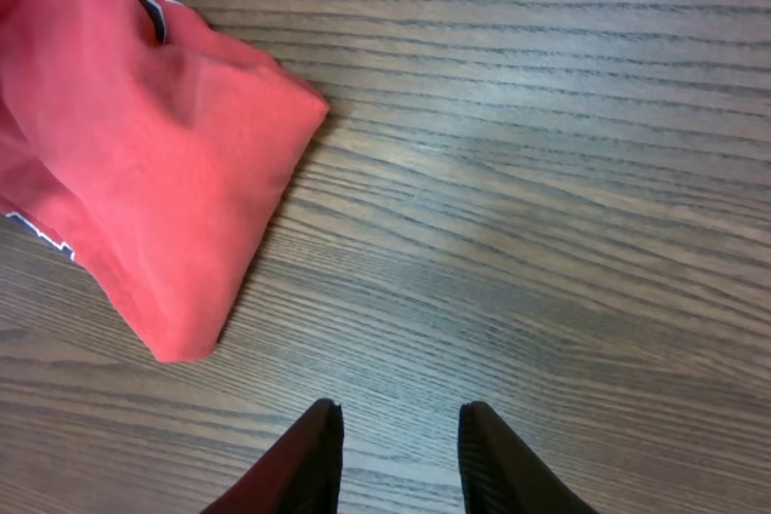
**Question:** How far is the coral cloth at <132, 126> from the tool's pointing line, up or down, in the wrist camera image in metres?
**Answer:** 0.034 meters up

**Question:** distance left right from fingers to the coral cloth at <132, 126> in metres?
**Answer:** 0.135 meters left

**Question:** i need the depth for the coral cloth at <132, 126>
In metres, please.
**Answer:** about 0.231 meters

